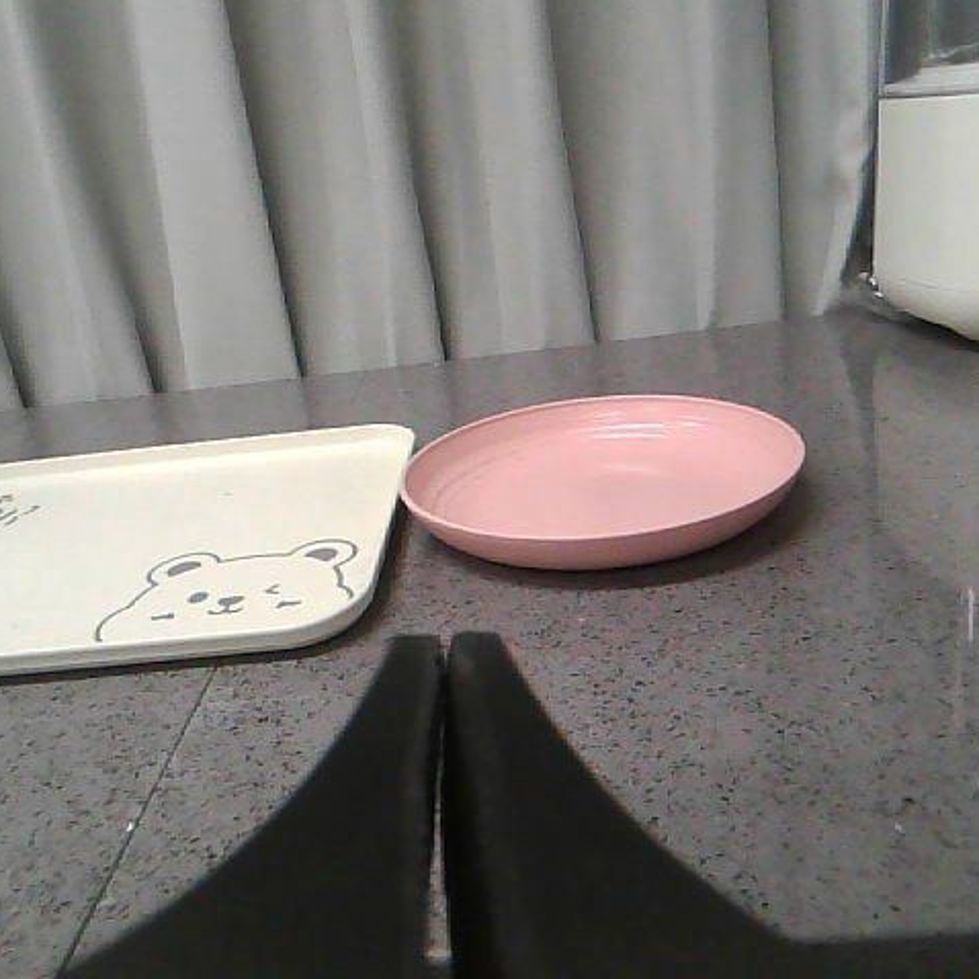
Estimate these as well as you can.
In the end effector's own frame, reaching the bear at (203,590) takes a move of 110 mm to the left, 160 mm down and 322 mm forward.
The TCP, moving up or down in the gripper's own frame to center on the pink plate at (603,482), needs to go 134 mm down.
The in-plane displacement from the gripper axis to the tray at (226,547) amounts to 109 mm to the left and 160 mm down.
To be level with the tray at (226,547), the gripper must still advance 369 mm.
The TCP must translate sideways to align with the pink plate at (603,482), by 87 mm to the right.
